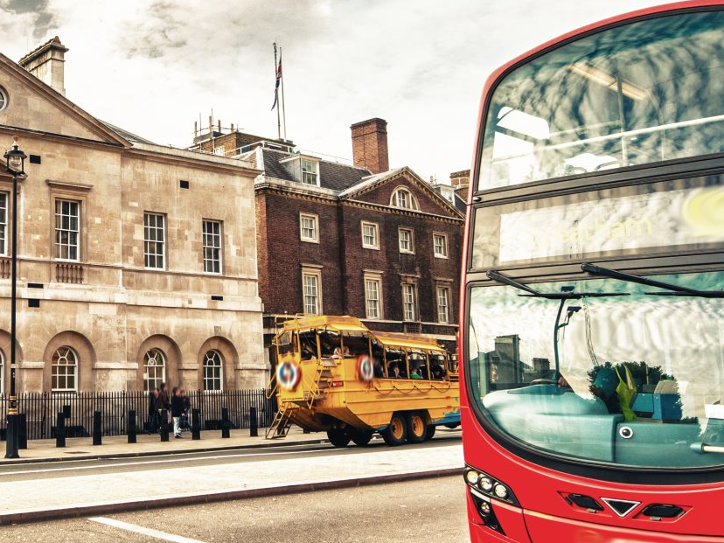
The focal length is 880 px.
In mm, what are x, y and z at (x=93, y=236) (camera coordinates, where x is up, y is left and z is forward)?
(1107, 8664, 27362)

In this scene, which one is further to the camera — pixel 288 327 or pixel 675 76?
pixel 288 327

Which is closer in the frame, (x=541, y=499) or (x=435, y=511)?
(x=541, y=499)

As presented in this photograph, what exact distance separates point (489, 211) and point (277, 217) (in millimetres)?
30032

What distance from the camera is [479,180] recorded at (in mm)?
7398

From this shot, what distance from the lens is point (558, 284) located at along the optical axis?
6.77 metres

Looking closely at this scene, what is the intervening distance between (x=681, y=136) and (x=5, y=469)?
14001 millimetres

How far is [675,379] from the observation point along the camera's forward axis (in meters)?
6.32

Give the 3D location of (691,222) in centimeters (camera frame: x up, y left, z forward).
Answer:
(33, -199, 653)

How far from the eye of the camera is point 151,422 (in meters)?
27.7

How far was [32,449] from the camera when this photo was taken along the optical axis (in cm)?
2194

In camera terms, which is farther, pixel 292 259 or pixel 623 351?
pixel 292 259

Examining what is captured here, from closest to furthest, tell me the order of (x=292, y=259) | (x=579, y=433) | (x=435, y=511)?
(x=579, y=433) → (x=435, y=511) → (x=292, y=259)

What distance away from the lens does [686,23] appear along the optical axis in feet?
22.9

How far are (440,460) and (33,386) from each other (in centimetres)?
1379

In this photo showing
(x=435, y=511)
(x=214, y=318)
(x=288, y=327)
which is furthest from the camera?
(x=214, y=318)

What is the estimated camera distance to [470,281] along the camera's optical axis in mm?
7069

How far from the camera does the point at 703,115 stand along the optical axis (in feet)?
22.0

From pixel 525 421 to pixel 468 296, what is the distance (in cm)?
105

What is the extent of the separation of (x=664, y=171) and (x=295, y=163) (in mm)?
32851

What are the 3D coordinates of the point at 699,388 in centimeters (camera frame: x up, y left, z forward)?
(-71, -194, 628)

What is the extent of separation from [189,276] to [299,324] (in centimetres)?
813

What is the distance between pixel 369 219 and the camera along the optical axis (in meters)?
41.0
